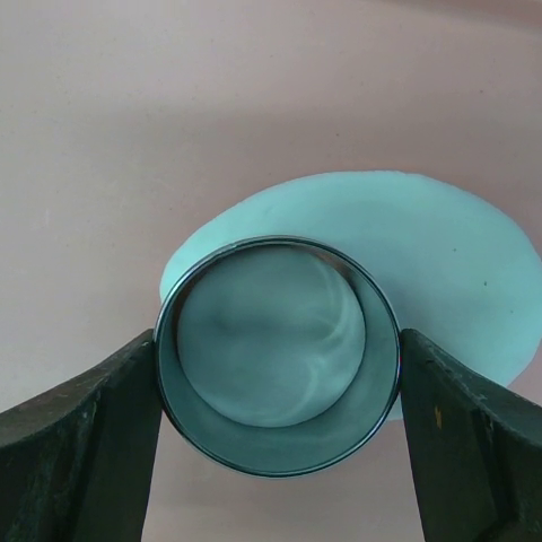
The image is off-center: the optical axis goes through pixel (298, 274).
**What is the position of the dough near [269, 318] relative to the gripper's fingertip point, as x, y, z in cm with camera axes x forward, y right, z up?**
0.9, -0.5, 0.6

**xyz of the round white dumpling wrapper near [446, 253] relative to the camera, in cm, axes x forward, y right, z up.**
15.6, 4.7, 0.7

